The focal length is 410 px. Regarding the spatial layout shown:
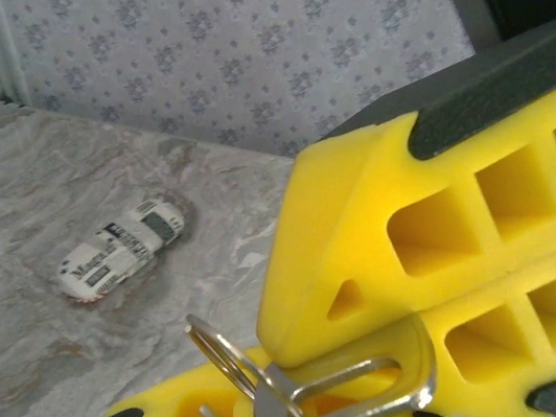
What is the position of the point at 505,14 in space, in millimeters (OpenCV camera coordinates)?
(52, -44, 94)

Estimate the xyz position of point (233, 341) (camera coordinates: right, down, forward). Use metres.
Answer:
(-0.046, 0.138, 0.423)

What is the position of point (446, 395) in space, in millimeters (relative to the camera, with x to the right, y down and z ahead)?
(24, 27, 59)

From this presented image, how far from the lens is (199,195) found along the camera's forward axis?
585mm

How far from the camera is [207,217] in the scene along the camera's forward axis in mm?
554

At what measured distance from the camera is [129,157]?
63.2 centimetres

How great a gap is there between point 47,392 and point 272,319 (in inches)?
15.34

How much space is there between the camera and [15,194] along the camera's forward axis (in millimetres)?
539

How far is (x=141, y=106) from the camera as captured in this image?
29.60 inches

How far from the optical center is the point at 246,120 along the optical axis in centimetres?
73.7

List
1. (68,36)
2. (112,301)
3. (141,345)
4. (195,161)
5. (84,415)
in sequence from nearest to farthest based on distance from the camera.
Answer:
(84,415), (141,345), (112,301), (195,161), (68,36)

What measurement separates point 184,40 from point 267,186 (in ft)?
0.909

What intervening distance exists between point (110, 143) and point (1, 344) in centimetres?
35.4

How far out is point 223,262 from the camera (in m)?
0.500

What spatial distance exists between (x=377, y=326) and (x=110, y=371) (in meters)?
0.393

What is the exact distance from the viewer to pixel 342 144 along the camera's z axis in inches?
2.44

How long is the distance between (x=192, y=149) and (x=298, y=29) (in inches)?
9.78

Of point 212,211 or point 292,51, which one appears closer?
point 212,211

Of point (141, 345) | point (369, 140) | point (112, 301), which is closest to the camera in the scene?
point (369, 140)

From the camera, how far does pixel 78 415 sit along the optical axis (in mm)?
350

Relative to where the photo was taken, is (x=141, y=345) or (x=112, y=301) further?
(x=112, y=301)

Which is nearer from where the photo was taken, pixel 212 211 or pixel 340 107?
pixel 212 211

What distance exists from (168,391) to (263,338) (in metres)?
0.019
